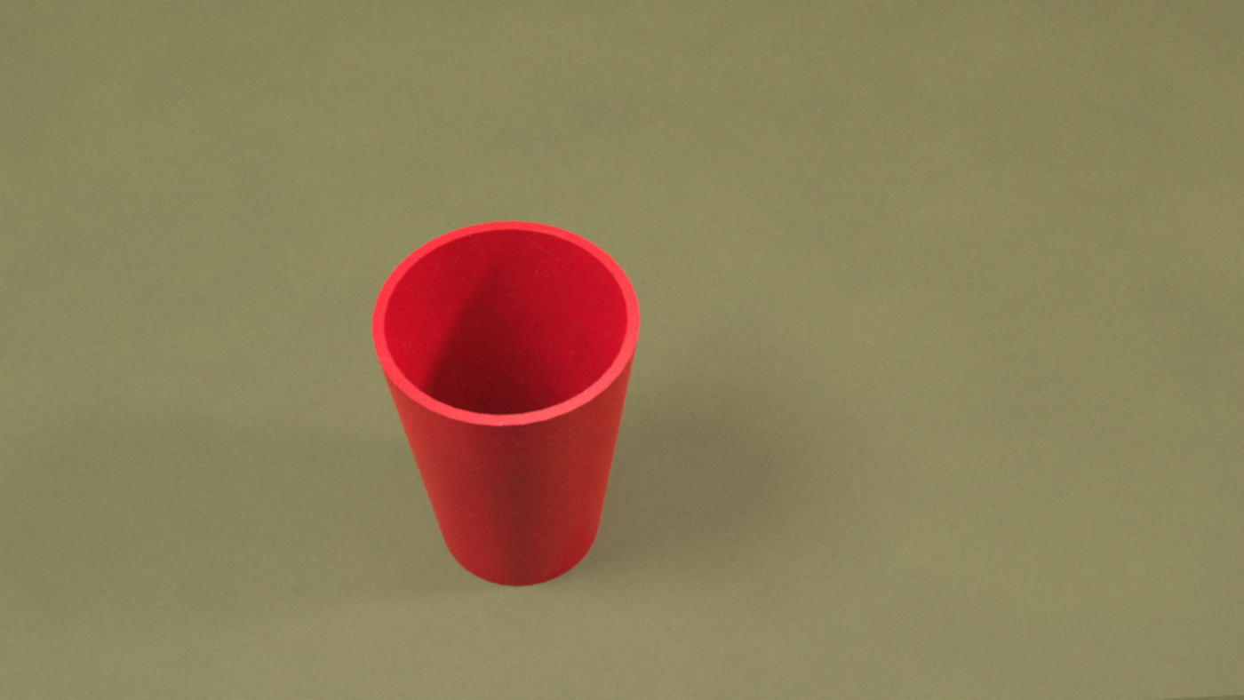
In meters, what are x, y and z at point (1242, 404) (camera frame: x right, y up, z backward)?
(0.200, -0.018, -0.497)

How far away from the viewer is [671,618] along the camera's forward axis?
44.5cm

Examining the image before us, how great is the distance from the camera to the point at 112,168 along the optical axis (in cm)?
55.8

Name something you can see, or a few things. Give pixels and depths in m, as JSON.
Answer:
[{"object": "cup", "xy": [510, 355], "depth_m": 0.446}]

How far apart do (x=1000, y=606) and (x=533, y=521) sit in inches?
5.54

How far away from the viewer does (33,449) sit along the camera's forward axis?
480 mm

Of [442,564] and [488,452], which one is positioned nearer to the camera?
[488,452]

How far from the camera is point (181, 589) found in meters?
0.449

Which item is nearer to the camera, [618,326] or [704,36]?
[618,326]

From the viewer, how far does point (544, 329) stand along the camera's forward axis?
1.434 feet

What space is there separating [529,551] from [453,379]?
54 millimetres

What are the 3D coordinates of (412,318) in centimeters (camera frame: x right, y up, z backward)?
(-5.6, 0.8, -41.3)

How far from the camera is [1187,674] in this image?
43.6cm

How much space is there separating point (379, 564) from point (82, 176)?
0.203m

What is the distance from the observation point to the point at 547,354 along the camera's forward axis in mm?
444

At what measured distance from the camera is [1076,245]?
54.0 cm

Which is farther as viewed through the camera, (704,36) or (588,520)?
(704,36)

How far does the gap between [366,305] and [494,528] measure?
128 millimetres
